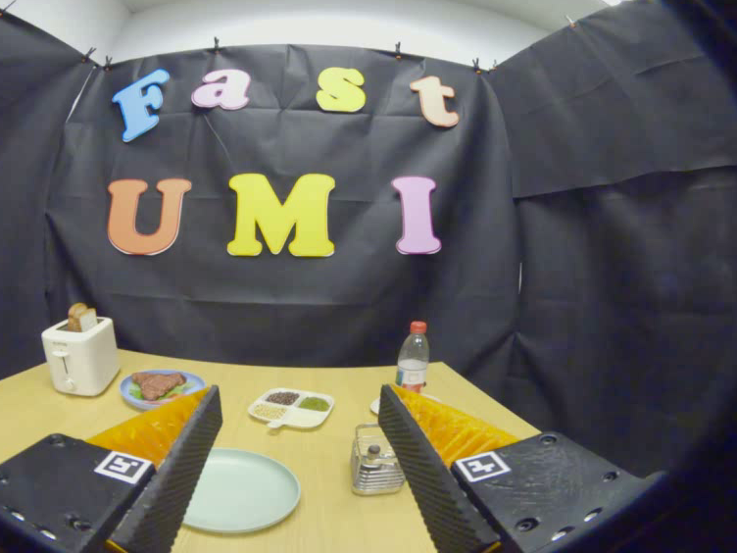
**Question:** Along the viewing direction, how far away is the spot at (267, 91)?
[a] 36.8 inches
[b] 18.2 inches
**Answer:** [a] 36.8 inches

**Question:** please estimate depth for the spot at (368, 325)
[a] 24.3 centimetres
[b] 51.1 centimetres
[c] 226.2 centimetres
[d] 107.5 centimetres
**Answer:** [d] 107.5 centimetres

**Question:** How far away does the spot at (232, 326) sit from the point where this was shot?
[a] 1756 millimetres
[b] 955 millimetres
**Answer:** [b] 955 millimetres

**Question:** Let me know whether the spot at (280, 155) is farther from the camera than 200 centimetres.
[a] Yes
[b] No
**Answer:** [b] No

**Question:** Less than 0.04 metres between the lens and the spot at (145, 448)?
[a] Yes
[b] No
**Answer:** [b] No

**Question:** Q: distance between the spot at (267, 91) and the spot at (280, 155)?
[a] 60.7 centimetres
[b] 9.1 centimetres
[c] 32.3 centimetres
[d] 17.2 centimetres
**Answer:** [c] 32.3 centimetres

